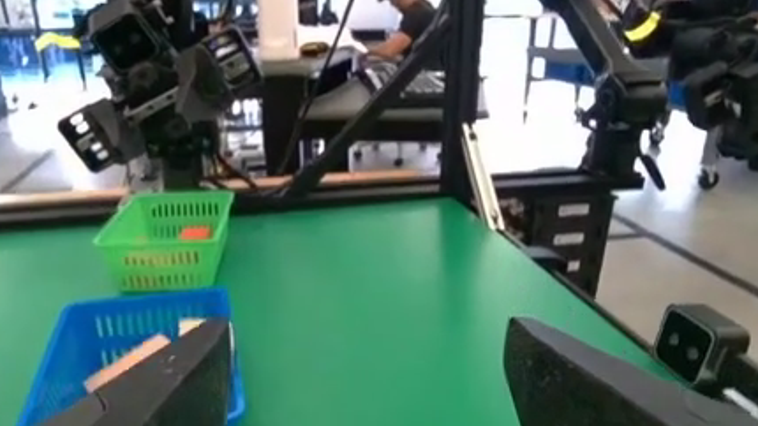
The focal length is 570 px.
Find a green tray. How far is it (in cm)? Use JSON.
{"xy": [157, 261], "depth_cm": 51.9}
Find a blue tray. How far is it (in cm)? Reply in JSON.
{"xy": [106, 326], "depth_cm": 40.5}
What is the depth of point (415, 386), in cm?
39.5
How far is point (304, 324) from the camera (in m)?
0.475
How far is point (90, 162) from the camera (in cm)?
52.3
